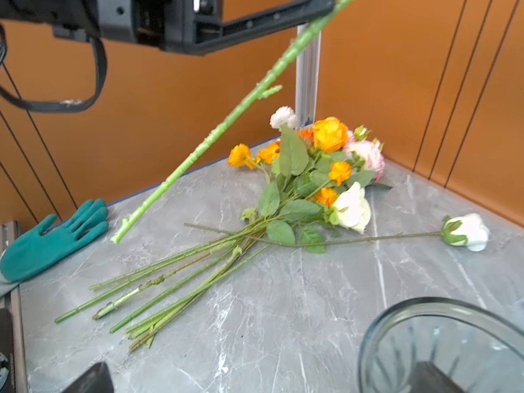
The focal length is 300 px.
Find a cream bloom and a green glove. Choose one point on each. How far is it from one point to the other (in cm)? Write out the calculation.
Cream bloom: pixel (350, 208), depth: about 48.8 cm
Green glove: pixel (39, 249), depth: about 50.8 cm
Difference in the image plane: about 52.2 cm
Depth difference = 50.8 - 48.8 = 2.0 cm
Total distance = sqrt(difference in the image plane^2 + depth difference^2) = sqrt(52.2^2 + 2.0^2) = 52.2 cm
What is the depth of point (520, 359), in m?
0.154
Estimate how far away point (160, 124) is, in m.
0.660
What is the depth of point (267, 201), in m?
0.486
